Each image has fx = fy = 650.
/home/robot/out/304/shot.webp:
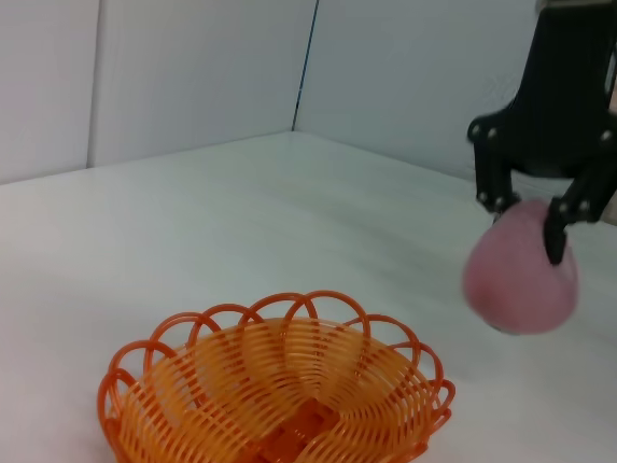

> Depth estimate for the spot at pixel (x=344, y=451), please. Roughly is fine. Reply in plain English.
The photo places the spot at pixel (x=344, y=451) at a depth of 29 cm.
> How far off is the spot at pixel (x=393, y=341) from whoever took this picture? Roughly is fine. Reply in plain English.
The camera sees the spot at pixel (x=393, y=341) at a depth of 39 cm.
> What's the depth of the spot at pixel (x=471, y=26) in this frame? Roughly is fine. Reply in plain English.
From the viewpoint of this photo, the spot at pixel (x=471, y=26) is 75 cm away.
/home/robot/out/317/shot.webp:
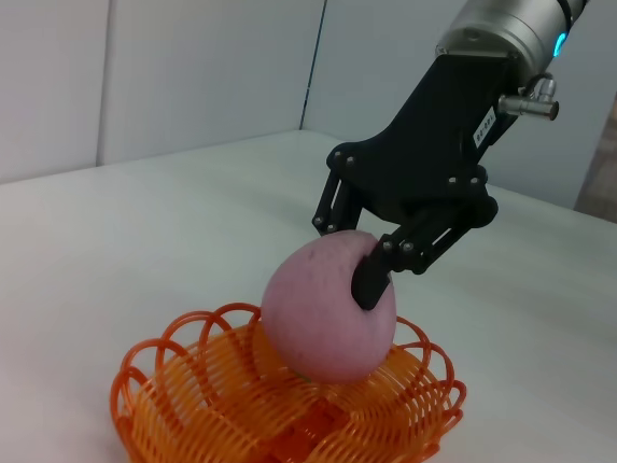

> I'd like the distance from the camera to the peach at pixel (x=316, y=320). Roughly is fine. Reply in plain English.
Measured from the camera, the peach at pixel (x=316, y=320) is 25 cm away.
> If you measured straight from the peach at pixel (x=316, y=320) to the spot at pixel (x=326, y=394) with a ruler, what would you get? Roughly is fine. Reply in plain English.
The peach at pixel (x=316, y=320) and the spot at pixel (x=326, y=394) are 8 cm apart.
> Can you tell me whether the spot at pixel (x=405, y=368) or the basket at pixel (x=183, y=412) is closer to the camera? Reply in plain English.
The nearer to the camera, of the spot at pixel (x=405, y=368) and the basket at pixel (x=183, y=412), is the basket at pixel (x=183, y=412).
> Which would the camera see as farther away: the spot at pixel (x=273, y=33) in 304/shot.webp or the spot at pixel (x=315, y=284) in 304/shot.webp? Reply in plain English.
Checking the spot at pixel (x=273, y=33) in 304/shot.webp against the spot at pixel (x=315, y=284) in 304/shot.webp, the farther from the camera turns out to be the spot at pixel (x=273, y=33) in 304/shot.webp.
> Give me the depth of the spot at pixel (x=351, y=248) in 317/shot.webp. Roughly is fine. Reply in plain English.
The spot at pixel (x=351, y=248) in 317/shot.webp lies at roughly 26 cm from the camera.
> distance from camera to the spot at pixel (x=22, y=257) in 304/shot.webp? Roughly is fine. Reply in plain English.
In camera coordinates, the spot at pixel (x=22, y=257) in 304/shot.webp has a depth of 41 cm.
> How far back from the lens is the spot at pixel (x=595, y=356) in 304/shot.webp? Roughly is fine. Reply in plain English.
The camera depth at the spot at pixel (x=595, y=356) in 304/shot.webp is 43 cm.
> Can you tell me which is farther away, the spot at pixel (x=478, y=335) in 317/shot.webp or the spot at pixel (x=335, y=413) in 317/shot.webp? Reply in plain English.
Between the spot at pixel (x=478, y=335) in 317/shot.webp and the spot at pixel (x=335, y=413) in 317/shot.webp, the object deeper in the scene is the spot at pixel (x=478, y=335) in 317/shot.webp.
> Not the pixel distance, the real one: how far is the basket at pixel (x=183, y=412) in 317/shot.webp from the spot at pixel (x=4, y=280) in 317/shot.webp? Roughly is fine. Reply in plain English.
The spot at pixel (x=4, y=280) in 317/shot.webp lies at a distance from the basket at pixel (x=183, y=412) in 317/shot.webp of about 16 cm.
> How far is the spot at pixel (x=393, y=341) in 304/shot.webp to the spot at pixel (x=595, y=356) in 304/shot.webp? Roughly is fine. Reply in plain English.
The distance from the spot at pixel (x=393, y=341) in 304/shot.webp to the spot at pixel (x=595, y=356) in 304/shot.webp is 14 cm.
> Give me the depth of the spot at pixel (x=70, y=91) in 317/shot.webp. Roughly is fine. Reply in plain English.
The z-distance from the camera to the spot at pixel (x=70, y=91) in 317/shot.webp is 52 cm.
